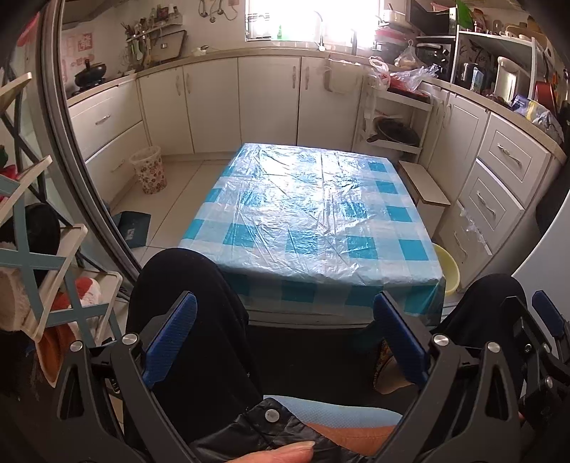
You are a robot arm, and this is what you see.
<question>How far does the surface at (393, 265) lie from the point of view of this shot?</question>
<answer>34.7 cm from the camera.</answer>
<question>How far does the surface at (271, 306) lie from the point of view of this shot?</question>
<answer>37.5 cm from the camera.</answer>
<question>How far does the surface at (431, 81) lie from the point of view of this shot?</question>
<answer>79.3 cm from the camera.</answer>
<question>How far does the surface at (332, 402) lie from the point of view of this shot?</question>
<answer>51.4 cm from the camera.</answer>
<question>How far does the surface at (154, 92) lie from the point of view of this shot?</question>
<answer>106.8 cm from the camera.</answer>
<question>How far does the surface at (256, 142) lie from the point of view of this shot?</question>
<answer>136.6 cm from the camera.</answer>
